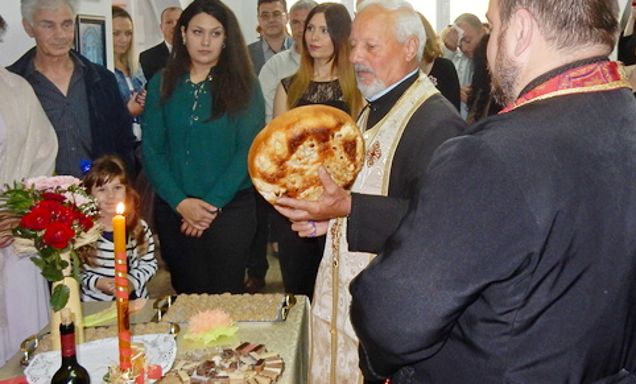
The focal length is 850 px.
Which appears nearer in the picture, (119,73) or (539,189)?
(539,189)

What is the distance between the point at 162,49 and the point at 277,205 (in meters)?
3.73

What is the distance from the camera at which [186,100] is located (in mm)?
3410

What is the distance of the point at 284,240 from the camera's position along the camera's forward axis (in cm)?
337

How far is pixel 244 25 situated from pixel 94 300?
679 cm

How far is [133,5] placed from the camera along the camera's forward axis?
8.03 metres

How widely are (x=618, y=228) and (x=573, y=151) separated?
5.7 inches

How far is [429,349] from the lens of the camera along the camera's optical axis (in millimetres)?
1384

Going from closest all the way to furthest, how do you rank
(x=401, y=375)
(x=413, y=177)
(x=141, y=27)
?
(x=401, y=375)
(x=413, y=177)
(x=141, y=27)

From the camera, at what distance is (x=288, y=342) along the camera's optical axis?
2.22 m

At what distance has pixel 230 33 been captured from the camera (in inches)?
135

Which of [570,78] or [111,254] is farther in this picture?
[111,254]

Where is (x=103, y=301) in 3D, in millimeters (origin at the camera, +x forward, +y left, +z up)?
(2679, 653, -335)

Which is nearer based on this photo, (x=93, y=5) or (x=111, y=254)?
(x=111, y=254)

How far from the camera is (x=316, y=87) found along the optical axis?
12.8 feet

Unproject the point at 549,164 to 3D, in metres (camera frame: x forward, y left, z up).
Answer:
(1.22, -0.34, 0.04)

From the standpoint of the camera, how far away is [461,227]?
1218mm

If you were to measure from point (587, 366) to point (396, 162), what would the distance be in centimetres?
109

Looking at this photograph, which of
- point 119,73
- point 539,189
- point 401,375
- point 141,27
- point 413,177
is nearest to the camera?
point 539,189

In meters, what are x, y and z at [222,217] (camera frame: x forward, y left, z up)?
(3.40, 0.37, -0.10)

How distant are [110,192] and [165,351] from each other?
108 centimetres

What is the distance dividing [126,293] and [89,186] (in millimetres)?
1503

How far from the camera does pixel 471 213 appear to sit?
1212 mm
